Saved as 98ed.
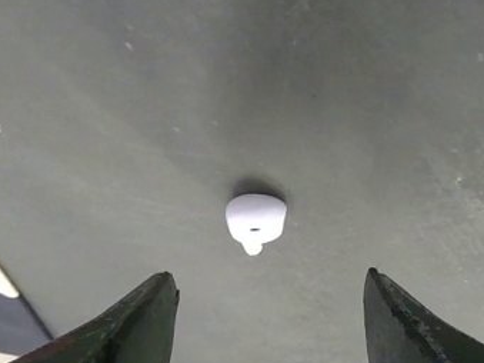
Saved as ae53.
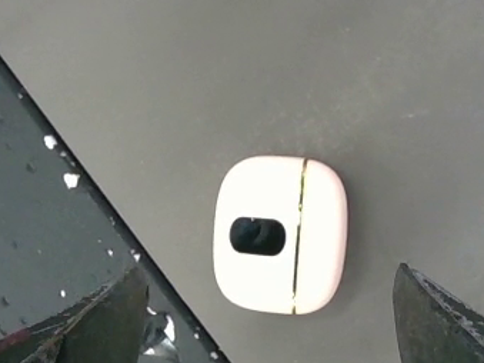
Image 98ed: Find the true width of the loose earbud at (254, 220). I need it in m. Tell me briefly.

0.018 meters

